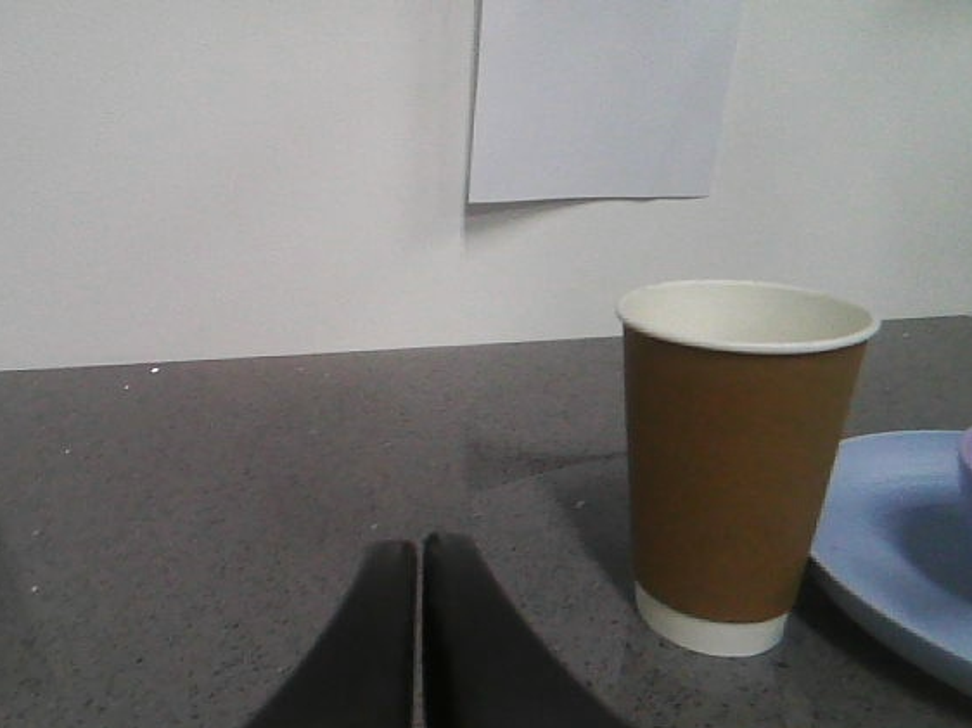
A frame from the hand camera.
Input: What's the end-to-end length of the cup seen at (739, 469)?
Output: 14.3 centimeters.
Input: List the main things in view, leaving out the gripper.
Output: paper cup, plate, table, sheet of paper, wall
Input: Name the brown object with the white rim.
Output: It is a paper cup.
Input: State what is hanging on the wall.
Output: a blank sheet of paper
